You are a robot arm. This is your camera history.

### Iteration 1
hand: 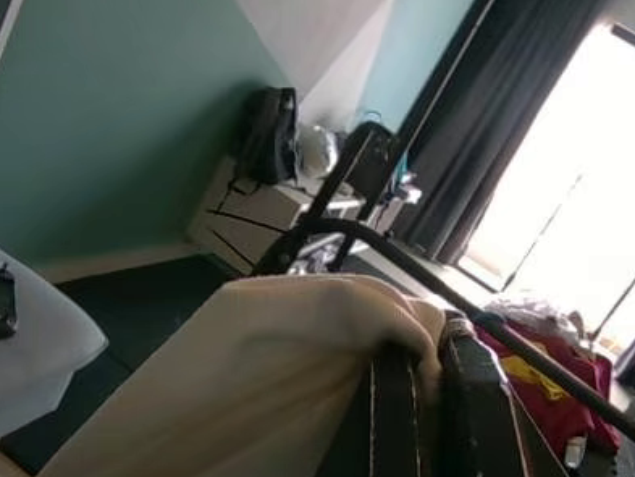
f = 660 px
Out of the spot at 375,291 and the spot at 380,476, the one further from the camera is the spot at 375,291.
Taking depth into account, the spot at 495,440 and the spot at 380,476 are 0.014 metres apart.
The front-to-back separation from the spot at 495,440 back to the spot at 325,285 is 0.034 metres.
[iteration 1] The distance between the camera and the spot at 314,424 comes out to 0.105 metres.

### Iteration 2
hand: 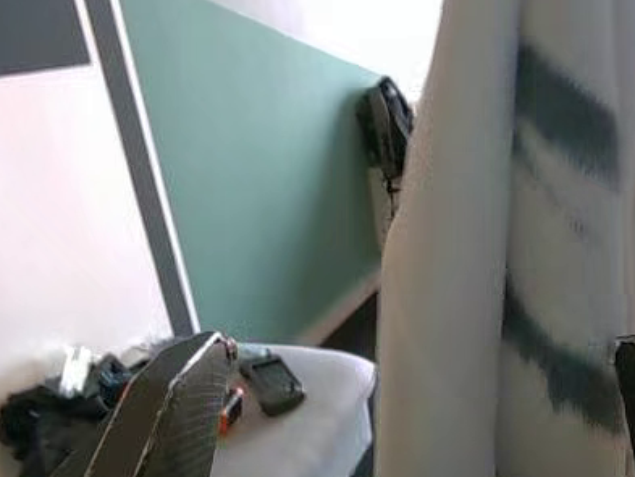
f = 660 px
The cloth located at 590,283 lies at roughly 0.111 metres from the camera.
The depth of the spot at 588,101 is 0.106 metres.

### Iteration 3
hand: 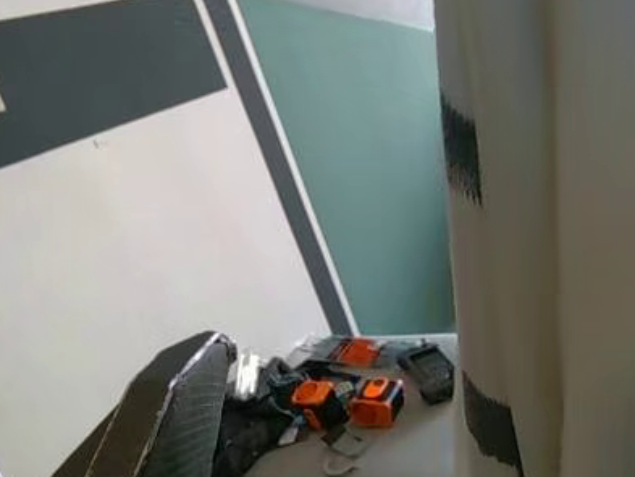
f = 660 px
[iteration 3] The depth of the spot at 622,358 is 0.076 metres.
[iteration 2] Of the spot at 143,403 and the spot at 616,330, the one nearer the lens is the spot at 143,403.
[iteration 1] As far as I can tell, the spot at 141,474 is 0.105 metres from the camera.
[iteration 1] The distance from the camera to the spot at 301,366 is 0.104 metres.
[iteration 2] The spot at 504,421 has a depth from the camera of 0.110 metres.
